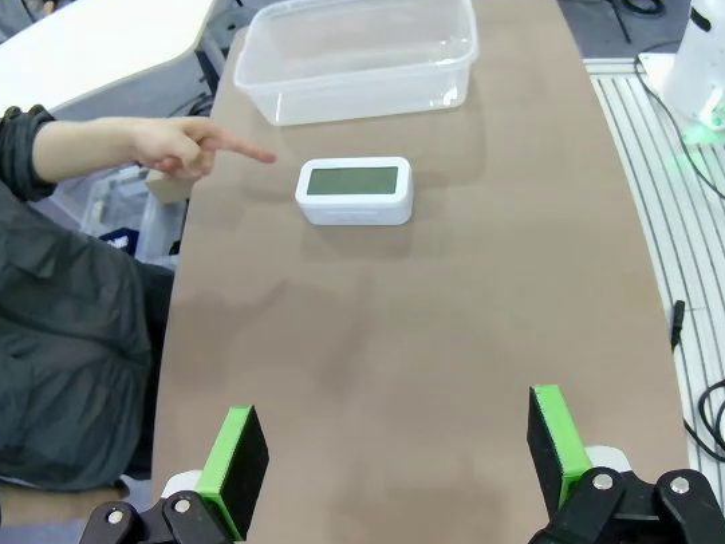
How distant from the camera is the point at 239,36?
84.2cm

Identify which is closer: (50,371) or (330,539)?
(330,539)

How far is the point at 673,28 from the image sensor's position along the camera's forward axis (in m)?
1.839

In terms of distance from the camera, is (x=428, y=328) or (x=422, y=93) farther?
(x=422, y=93)

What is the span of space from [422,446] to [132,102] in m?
2.559

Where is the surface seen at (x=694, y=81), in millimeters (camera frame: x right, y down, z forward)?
(566, -332, 654)

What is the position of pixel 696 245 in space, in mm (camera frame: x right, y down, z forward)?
(511, -41, 626)

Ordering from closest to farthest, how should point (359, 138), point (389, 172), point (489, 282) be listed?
point (489, 282), point (389, 172), point (359, 138)

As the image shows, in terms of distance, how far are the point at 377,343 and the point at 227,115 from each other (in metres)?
0.456

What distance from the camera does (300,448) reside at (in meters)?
0.493

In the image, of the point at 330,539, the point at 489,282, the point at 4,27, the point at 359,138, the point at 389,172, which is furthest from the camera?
the point at 4,27

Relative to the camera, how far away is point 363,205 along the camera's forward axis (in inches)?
21.95

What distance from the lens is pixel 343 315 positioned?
0.549 m

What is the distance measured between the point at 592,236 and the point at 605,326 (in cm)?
11.2

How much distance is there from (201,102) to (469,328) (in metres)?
2.062

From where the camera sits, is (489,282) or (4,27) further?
(4,27)

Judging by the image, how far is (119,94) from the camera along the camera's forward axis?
95.39 inches

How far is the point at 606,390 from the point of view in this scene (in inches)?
17.81

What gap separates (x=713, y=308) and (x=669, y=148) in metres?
0.302

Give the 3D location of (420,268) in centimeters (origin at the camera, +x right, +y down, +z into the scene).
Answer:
(6.6, -0.4, 55.6)

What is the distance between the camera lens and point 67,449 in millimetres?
521

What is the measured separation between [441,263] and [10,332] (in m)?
0.517

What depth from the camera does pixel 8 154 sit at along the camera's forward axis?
1.639 ft
